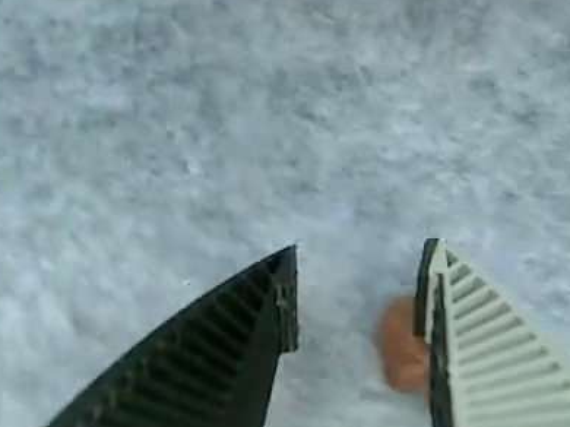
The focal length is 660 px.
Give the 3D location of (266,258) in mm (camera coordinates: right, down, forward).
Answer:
(-3, 8, 121)

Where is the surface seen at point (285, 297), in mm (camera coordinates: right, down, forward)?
(0, 15, 118)

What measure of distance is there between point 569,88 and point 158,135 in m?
0.075

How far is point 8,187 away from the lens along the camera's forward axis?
0.127 metres

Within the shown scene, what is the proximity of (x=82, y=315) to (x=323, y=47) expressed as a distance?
74 millimetres

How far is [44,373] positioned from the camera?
0.147 metres

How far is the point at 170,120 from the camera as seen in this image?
0.120 m

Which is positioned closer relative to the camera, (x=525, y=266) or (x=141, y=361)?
(x=141, y=361)

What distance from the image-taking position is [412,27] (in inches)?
4.39

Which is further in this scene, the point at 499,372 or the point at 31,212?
the point at 31,212

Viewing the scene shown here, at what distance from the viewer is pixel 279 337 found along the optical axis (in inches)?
4.67

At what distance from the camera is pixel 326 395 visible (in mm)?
149

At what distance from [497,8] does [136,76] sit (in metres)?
0.064

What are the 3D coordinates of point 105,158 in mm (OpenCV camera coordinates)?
(-33, -10, 124)

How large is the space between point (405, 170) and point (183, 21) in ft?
0.159

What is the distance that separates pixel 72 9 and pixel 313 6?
4.1cm

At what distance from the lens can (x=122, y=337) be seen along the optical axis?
0.142 m

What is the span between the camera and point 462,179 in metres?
0.125

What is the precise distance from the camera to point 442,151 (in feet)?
0.401

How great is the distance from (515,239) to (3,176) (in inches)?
3.88
